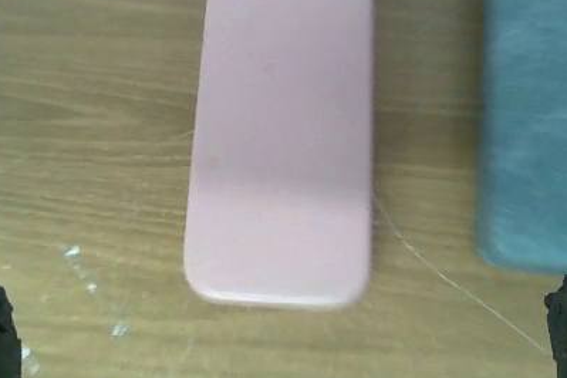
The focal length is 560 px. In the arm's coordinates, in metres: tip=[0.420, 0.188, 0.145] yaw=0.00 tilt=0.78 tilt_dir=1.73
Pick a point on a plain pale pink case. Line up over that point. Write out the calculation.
Plain pale pink case: pixel (283, 134)
Where the gripper would land: (330, 307)
Error right in the picture: about -0.015 m
Error up in the picture: about 0.062 m
Picture right, in the arm's axes = (cos(yaw), sin(yaw)) = (cos(0.00), sin(0.00)) = (1.000, 0.000)
Picture up, in the arm's axes = (-sin(yaw), cos(yaw)) = (0.000, 1.000)
Move = error right * picture right + error up * picture up = -0.015 * (1.000, 0.000) + 0.062 * (0.000, 1.000) = (-0.015, 0.062) m
New position = tip + move = (0.420, 0.188) + (-0.015, 0.062) = (0.405, 0.250) m
Length of the move = sqrt((-0.015)^2 + 0.062^2) = 0.064 m
Already lined up (within 0.02 m)? 0.064 >= 0.02, so no
